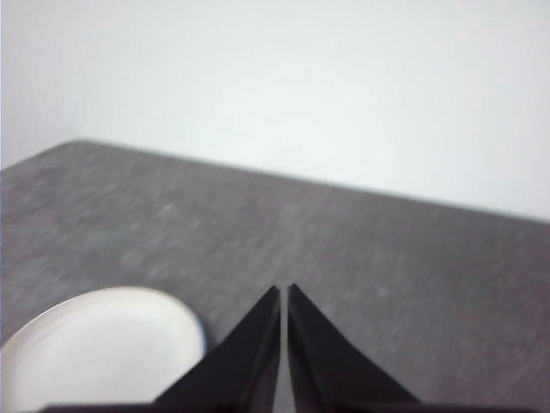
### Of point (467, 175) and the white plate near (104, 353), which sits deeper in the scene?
point (467, 175)

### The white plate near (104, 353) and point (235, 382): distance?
43.1 centimeters

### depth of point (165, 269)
57.1 centimeters

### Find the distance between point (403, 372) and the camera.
42.5 centimeters

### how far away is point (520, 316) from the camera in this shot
49.7 centimeters

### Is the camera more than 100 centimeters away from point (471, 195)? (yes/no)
no

